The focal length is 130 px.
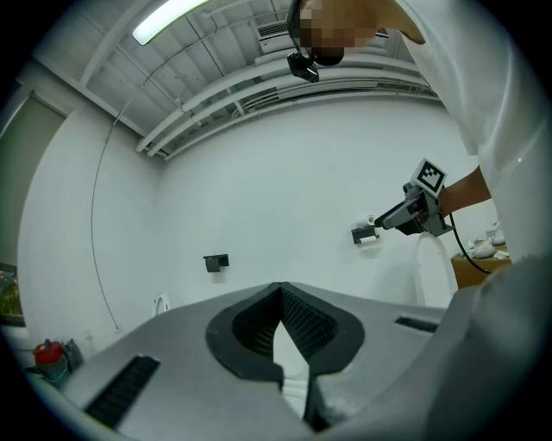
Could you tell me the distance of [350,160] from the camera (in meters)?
0.952

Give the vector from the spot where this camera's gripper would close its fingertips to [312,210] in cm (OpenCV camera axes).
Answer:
(26.1, -10.9, 83.4)

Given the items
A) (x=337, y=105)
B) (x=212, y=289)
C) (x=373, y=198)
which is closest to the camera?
(x=373, y=198)

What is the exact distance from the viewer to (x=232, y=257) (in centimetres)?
101.4

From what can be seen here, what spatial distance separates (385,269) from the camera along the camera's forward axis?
2.393ft

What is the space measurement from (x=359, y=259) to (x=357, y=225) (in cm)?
24.4

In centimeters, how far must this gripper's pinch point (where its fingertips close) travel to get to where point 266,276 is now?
89.7

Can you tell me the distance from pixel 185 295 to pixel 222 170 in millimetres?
1343

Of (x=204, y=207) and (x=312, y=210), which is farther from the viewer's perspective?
(x=204, y=207)

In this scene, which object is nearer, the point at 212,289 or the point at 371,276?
the point at 371,276

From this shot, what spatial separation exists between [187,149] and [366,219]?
2270mm

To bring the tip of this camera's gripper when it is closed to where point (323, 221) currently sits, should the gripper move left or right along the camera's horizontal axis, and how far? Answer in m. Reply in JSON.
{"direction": "right", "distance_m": 0.336}

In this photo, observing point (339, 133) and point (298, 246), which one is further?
point (339, 133)

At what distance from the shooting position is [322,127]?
1.083m

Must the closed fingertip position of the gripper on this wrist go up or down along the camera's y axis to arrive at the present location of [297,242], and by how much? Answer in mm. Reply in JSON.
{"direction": "down", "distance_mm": 123}

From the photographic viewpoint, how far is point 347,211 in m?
0.883

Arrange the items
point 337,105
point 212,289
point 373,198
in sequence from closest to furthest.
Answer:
point 373,198
point 212,289
point 337,105

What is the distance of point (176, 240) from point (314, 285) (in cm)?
142.6

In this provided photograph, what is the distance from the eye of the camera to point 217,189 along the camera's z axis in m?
1.200

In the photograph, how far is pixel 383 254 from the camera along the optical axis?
75.5cm

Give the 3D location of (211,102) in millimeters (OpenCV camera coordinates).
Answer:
(-781, -1402, 1177)

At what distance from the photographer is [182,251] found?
116.0 cm

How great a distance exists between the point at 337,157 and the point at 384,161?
42.2 cm

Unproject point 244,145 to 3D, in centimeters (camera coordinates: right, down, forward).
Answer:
(-33.3, -77.0, 124.9)

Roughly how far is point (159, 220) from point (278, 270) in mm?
1626

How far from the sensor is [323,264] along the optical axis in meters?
0.846

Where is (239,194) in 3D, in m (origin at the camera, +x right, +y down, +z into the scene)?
(-0.328, -0.213, 1.125)
